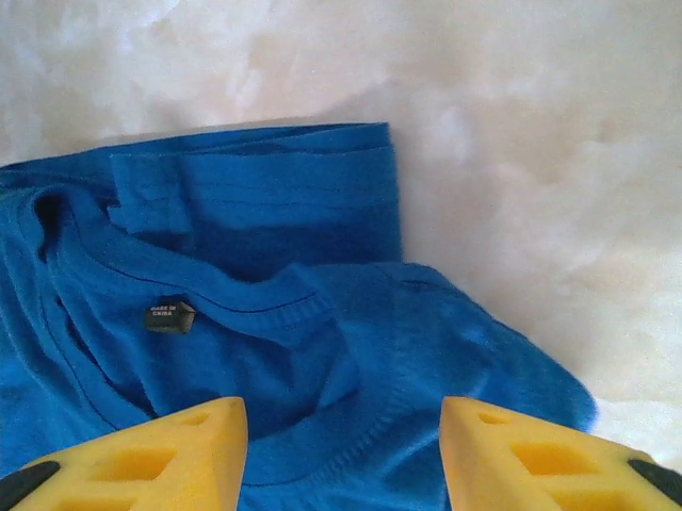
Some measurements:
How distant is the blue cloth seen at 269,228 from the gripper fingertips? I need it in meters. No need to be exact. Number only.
0.08
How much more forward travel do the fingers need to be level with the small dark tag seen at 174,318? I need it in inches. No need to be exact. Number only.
3
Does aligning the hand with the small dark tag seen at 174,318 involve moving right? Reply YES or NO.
NO
